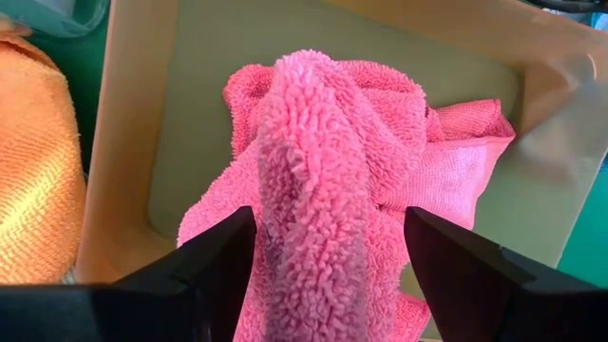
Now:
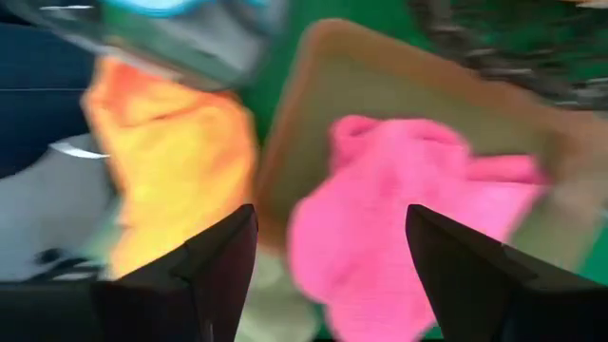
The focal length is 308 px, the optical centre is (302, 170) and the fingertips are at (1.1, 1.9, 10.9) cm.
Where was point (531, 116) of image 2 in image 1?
[499, 42]
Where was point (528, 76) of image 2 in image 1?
out of view
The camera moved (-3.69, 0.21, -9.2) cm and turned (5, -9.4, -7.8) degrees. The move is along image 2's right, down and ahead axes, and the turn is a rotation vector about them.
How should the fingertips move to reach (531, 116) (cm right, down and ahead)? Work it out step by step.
In image 1: (499, 42)
Lens distortion: small
With the camera's turn undone = (499, 42) rotated by (-5, 9.4, 7.8) degrees = (588, 92)
Shift in x = 588 - 531 = 57 px
Pixels from centre = 588 - 302 = 286 px
Depth = (focal length · move right - pixels from centre · move ahead) / shift = (308 · (-3.69) - 286 · (-9.2)) / 57 = (-1136.52 - (-2631.2)) / 57 = 1494.68 / 57 = 26.2 cm
Right of the camera ≈ 19.7 cm
Down from the camera ≈ -4.6 cm
From the fingertips = (right, down, depth) - fingertips = (19.7, -4.6, 26.2) - (1.1, 1.9, 10.9) = (18.6, -6.5, 15.3) cm
Would closing now pinch that exact spot? no
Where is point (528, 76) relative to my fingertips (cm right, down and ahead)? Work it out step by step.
In image 1: out of view, so can't triangulate
Estimated depth ≈ 18.7 cm
Right of the camera ≈ 13.9 cm
Down from the camera ≈ -5.8 cm
From the fingertips = (right, down, depth) - fingertips = (13.9, -5.8, 18.7) - (1.1, 1.9, 10.9) = (12.8, -7.7, 7.8) cm
Would closing now pinch that exact spot? no
